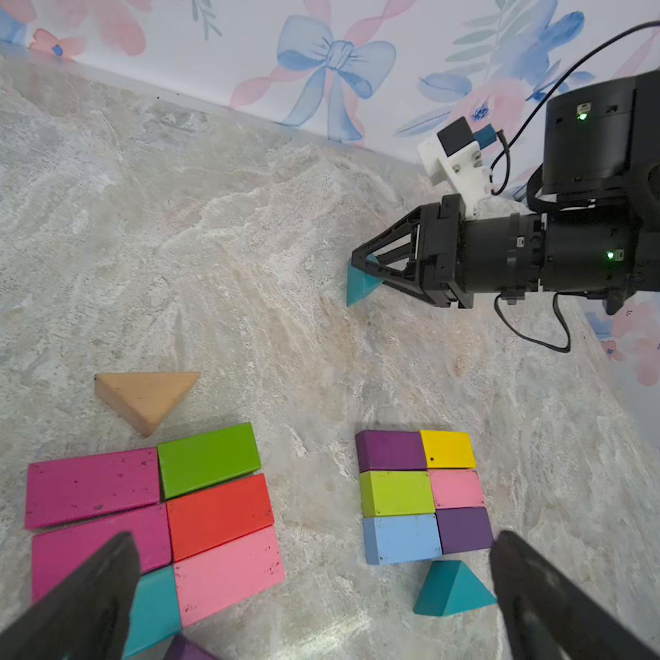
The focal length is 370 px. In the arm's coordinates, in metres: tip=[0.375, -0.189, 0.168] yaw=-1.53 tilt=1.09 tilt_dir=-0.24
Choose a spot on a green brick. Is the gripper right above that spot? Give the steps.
Green brick: pixel (208, 460)
Going straight down, the gripper lands at: (198, 563)
Offset right in the picture ≈ -0.003 m
Offset up in the picture ≈ 0.051 m
Picture right, in the arm's axes = (cos(yaw), sin(yaw)) = (cos(-1.53), sin(-1.53)) = (0.041, -0.999)
Picture up, in the arm's axes = (-sin(yaw), cos(yaw)) = (0.999, 0.041)
Move = offset right × picture right + offset up × picture up = -0.003 × (0.041, -0.999) + 0.051 × (0.999, 0.041) = (0.051, 0.005) m
New position = tip + move = (0.375, -0.189) + (0.051, 0.005) = (0.426, -0.184) m
Distance to move = √(0.051² + 0.005²) = 0.051 m
Lined up (within 0.02 m)? 0.051 ≥ 0.02, so no
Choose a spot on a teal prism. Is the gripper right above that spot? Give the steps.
Teal prism: pixel (359, 290)
Going straight down, the gripper lands at: (198, 563)
Offset right in the picture ≈ 0.118 m
Offset up in the picture ≈ 0.215 m
Picture right, in the arm's axes = (cos(yaw), sin(yaw)) = (cos(-1.53), sin(-1.53)) = (0.041, -0.999)
Picture up, in the arm's axes = (-sin(yaw), cos(yaw)) = (0.999, 0.041)
Move = offset right × picture right + offset up × picture up = 0.118 × (0.041, -0.999) + 0.215 × (0.999, 0.041) = (0.220, -0.109) m
New position = tip + move = (0.375, -0.189) + (0.220, -0.109) = (0.595, -0.298) m
Distance to move = √(0.220² + (-0.109)²) = 0.246 m
Lined up (within 0.02 m)? 0.246 ≥ 0.02, so no
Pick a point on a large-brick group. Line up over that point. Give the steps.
Large-brick group: pixel (95, 485)
Going straight down, the gripper lands at: (198, 563)
Offset right in the picture ≈ -0.059 m
Offset up in the picture ≈ 0.032 m
Picture right, in the arm's axes = (cos(yaw), sin(yaw)) = (cos(-1.53), sin(-1.53)) = (0.041, -0.999)
Picture up, in the arm's axes = (-sin(yaw), cos(yaw)) = (0.999, 0.041)
Move = offset right × picture right + offset up × picture up = -0.059 × (0.041, -0.999) + 0.032 × (0.999, 0.041) = (0.030, 0.060) m
New position = tip + move = (0.375, -0.189) + (0.030, 0.060) = (0.405, -0.129) m
Distance to move = √(0.030² + 0.060²) = 0.067 m
Lined up to begin with (within 0.02 m)? 0.067 ≥ 0.02, so no
